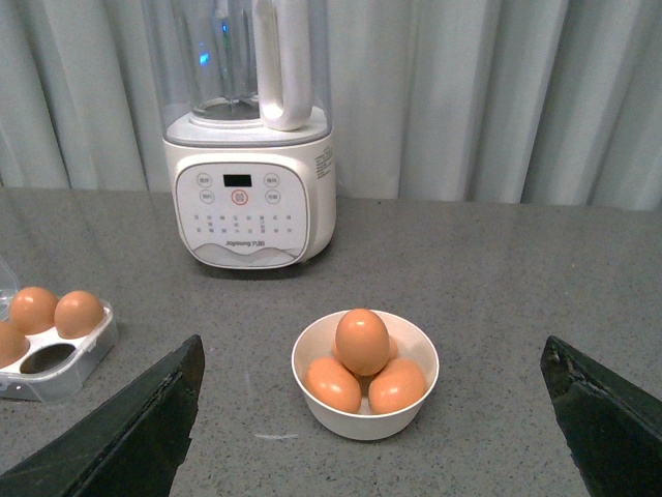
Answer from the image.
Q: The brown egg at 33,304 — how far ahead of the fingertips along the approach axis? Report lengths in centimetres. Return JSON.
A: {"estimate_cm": 23.2}
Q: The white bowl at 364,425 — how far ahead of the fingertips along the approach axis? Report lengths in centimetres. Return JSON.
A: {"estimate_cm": 12.1}
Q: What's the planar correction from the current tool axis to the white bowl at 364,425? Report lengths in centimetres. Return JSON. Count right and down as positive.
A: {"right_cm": 1.6, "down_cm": 18.8}
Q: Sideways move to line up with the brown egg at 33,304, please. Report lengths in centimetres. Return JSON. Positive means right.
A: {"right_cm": -29.0}
